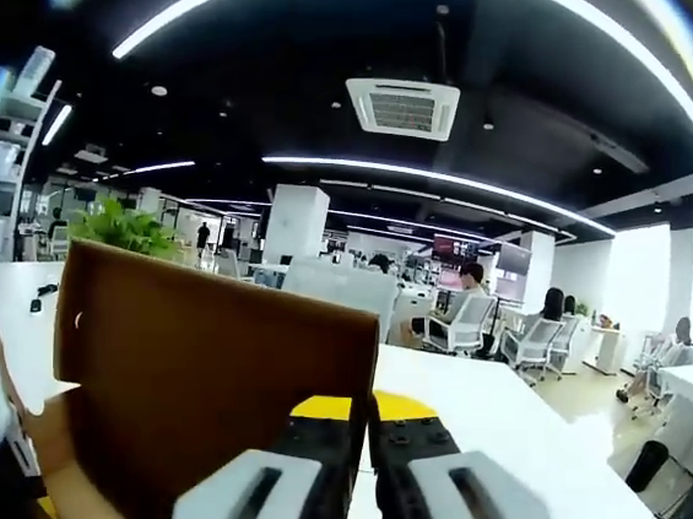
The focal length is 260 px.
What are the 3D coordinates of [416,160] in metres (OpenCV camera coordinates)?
(0.960, -1.389, 3.323)

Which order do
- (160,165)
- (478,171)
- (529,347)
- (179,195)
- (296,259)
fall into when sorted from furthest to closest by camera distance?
(179,195)
(160,165)
(478,171)
(529,347)
(296,259)

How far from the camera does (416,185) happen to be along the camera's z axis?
13.753 feet

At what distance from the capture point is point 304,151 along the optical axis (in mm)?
3586

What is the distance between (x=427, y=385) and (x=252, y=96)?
10.039ft

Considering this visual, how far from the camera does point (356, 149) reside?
10.945 feet

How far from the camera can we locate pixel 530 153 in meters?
2.333

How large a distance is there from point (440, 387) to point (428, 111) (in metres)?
2.243

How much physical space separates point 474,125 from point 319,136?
1.923 meters

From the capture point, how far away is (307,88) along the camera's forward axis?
7.233 ft

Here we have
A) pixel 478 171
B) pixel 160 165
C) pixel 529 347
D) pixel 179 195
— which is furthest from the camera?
pixel 179 195

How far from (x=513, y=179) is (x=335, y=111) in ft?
8.479

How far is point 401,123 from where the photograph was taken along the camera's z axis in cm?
229.1

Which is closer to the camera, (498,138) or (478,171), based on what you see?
(498,138)

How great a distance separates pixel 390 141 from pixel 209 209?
12.332ft

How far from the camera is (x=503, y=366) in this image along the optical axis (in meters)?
0.744

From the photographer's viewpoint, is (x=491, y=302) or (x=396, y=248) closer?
(x=491, y=302)

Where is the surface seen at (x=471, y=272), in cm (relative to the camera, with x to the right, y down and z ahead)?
(113.7, 11.3, 216.4)

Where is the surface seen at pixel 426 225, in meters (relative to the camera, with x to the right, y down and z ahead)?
(1.477, -0.648, 4.634)

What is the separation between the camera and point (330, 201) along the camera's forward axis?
4938 mm

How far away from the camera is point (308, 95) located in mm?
2303

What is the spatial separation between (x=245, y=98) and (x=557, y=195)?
4.457 meters
